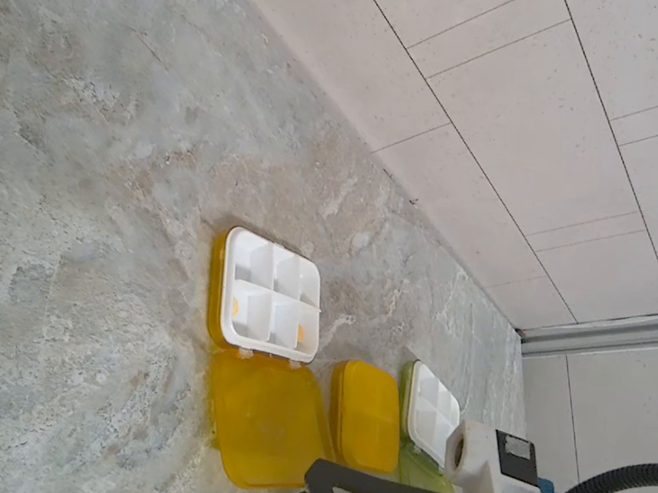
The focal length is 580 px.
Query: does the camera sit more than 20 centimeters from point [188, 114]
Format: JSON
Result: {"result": true}
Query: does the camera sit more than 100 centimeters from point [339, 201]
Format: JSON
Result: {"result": false}
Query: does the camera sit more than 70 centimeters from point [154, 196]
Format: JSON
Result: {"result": false}
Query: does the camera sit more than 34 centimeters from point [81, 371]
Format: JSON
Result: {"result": false}
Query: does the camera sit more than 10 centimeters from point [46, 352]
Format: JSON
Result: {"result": true}
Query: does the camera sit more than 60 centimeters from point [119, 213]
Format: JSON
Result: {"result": false}
